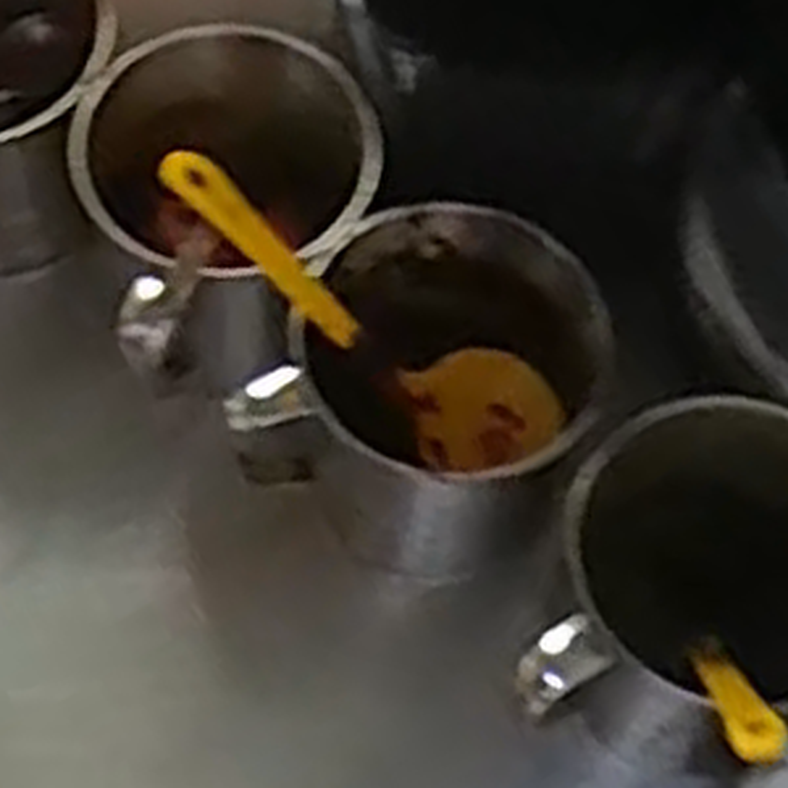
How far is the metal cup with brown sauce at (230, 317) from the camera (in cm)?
64.3
